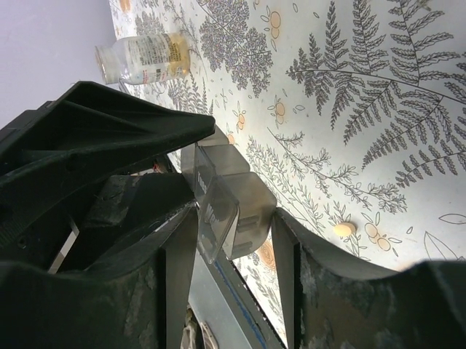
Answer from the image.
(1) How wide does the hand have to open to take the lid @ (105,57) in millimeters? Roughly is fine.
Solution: Probably around 21 mm.
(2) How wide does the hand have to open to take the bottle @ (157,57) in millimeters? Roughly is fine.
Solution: Probably around 49 mm.
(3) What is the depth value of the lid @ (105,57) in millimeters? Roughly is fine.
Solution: About 290 mm.
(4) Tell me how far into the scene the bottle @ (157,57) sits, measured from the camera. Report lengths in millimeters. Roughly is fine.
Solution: 310 mm from the camera.
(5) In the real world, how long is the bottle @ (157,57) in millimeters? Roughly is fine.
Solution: My estimate is 97 mm.
